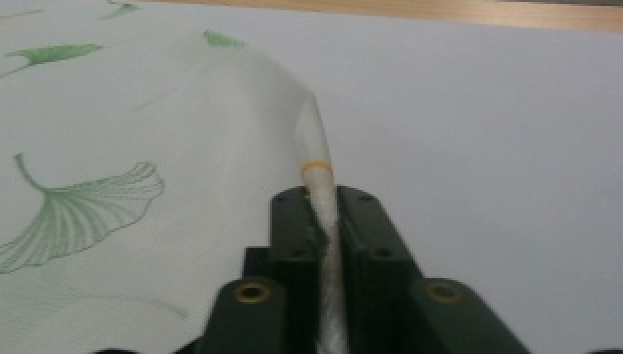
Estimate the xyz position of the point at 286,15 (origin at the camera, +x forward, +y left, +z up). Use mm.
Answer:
(299, 18, 109)

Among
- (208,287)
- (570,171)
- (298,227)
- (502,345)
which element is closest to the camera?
(502,345)

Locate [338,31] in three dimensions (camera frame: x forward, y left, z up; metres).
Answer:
(0.281, -0.016, 0.092)

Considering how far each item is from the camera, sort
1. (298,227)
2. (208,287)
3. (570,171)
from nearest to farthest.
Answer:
(298,227) < (208,287) < (570,171)

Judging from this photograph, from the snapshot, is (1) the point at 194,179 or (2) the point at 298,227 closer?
(2) the point at 298,227

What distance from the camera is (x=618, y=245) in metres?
0.18

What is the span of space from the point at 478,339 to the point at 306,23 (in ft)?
0.86

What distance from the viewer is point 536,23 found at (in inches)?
12.05

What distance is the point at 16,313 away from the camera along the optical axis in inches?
6.87

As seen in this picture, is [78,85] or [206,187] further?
[78,85]

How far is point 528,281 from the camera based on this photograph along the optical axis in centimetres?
16.9

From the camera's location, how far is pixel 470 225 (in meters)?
0.18

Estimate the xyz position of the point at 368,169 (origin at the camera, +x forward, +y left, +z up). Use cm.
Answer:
(20.7, -2.6, 0.4)

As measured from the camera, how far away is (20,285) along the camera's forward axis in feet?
0.60

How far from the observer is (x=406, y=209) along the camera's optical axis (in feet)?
0.63

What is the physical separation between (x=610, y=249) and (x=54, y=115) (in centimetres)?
29.4

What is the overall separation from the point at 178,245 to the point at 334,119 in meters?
0.10

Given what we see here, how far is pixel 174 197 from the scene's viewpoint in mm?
209

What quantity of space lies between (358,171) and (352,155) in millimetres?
11

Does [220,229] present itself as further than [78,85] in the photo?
No

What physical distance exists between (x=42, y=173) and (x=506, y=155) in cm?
23.8

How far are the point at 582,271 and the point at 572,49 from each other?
149 mm

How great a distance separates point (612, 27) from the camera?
30.1cm
